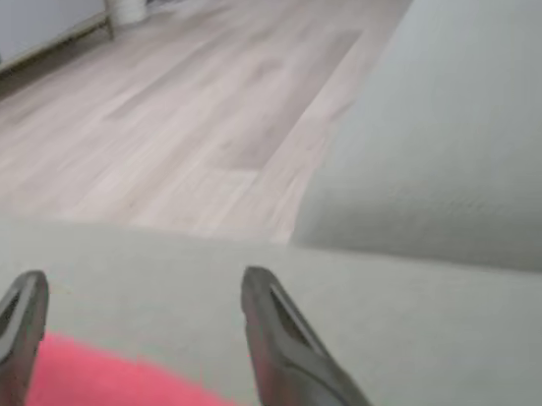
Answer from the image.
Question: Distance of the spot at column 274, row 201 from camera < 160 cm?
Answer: Yes

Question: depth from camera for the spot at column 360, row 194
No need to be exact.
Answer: 48 cm

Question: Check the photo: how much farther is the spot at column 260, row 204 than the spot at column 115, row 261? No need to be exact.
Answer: 75 cm

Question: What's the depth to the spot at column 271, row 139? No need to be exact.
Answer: 140 cm

